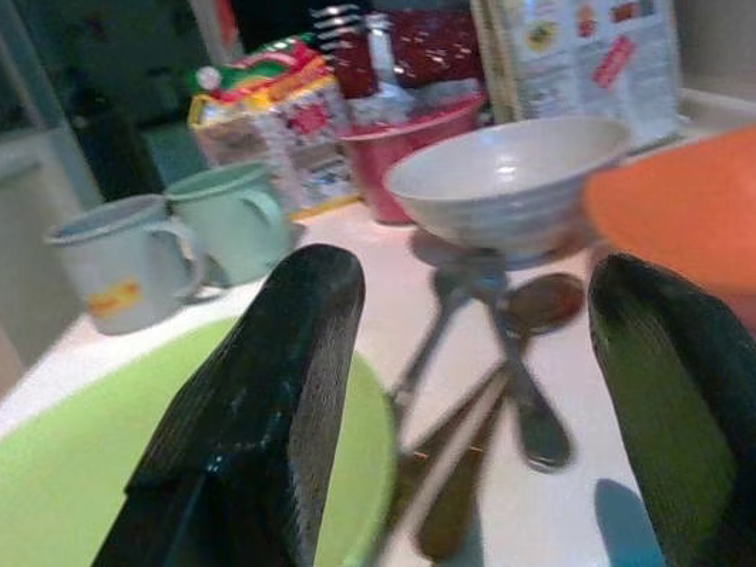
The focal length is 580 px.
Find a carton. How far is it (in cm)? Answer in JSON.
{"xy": [575, 13], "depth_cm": 44.5}
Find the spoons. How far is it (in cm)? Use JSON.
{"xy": [517, 366], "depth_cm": 26.1}
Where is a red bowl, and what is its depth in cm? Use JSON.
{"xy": [397, 147], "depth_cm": 44.3}
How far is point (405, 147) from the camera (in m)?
0.443
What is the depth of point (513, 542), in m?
0.185
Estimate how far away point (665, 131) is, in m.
0.486
